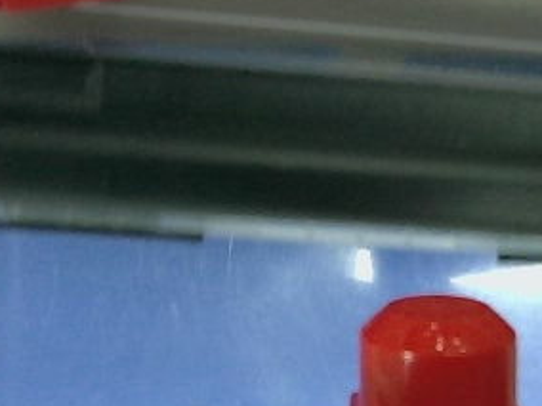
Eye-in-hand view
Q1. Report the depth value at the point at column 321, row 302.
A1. Approximately 0.37 m.

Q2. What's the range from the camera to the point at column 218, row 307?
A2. Approximately 0.37 m.

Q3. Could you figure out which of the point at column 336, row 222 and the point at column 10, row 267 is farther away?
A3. The point at column 10, row 267.

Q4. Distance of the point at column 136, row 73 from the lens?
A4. Approximately 0.19 m.

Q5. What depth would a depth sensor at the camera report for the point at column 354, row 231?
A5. Approximately 0.19 m.

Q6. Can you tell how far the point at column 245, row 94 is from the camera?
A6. Approximately 0.19 m.

